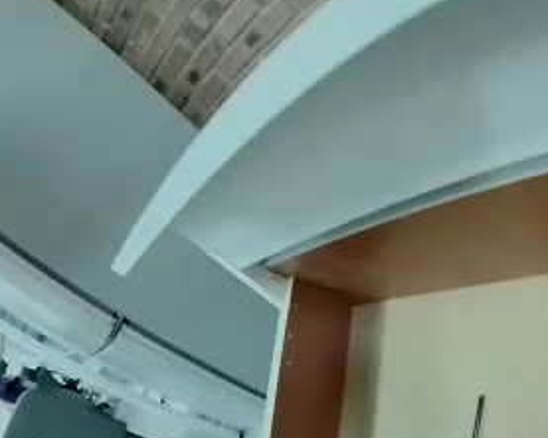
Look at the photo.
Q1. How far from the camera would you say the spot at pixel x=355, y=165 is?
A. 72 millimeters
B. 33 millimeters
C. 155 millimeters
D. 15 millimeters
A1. C

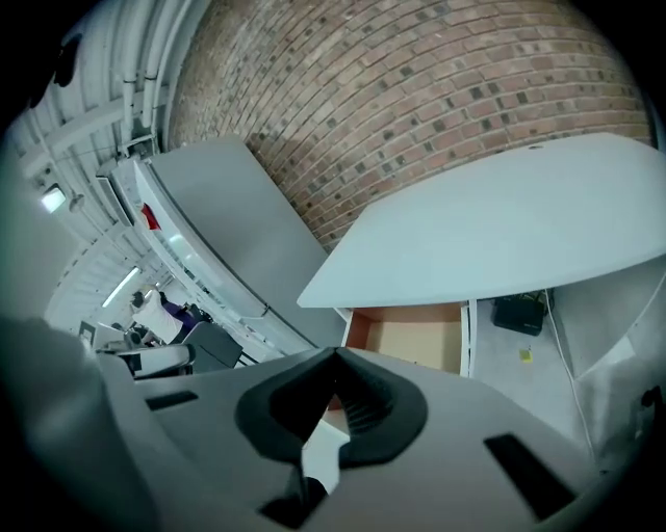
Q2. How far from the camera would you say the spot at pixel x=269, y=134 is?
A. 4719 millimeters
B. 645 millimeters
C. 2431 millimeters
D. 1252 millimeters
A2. B

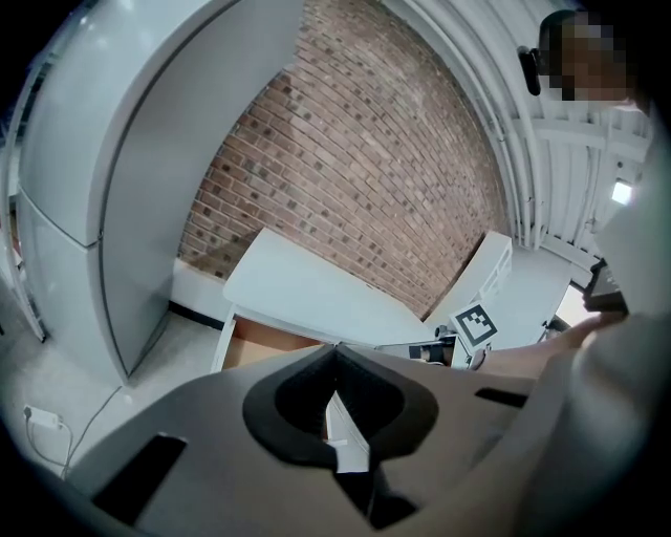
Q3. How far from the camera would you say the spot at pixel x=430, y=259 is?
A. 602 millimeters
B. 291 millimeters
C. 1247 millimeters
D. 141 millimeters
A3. C

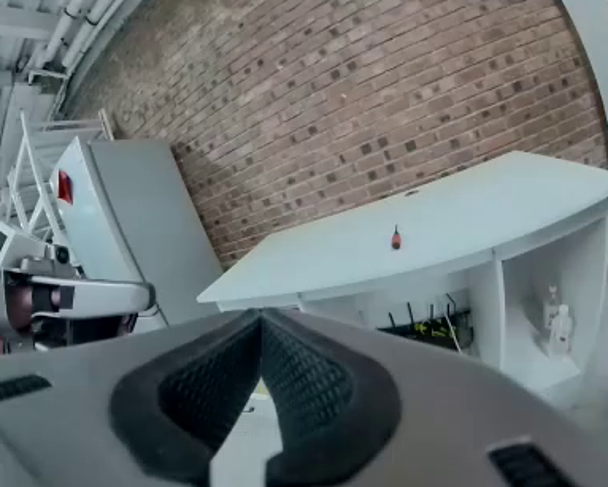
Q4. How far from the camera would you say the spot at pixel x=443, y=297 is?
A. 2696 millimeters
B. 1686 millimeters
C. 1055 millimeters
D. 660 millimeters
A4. C

